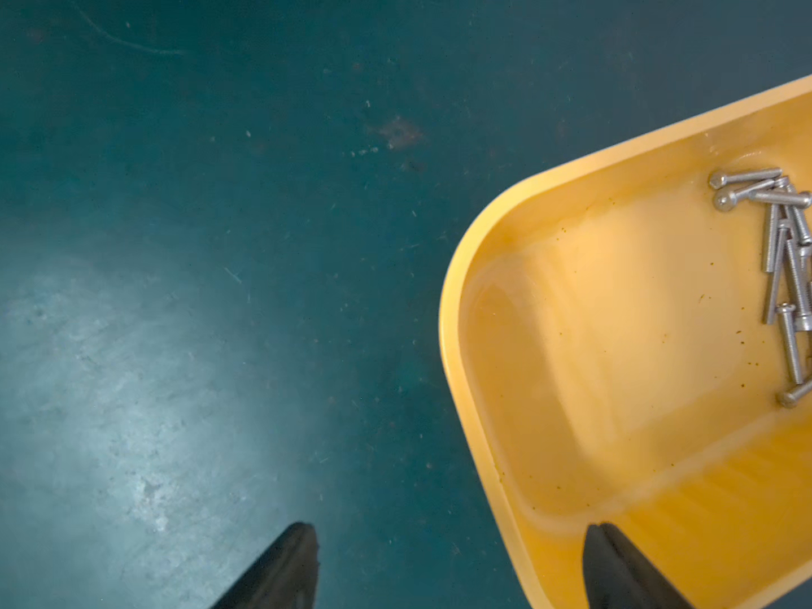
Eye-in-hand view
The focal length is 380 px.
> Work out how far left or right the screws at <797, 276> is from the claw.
0.210 m to the right
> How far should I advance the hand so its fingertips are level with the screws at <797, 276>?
0.151 m
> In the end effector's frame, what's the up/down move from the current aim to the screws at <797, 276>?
0.018 m up
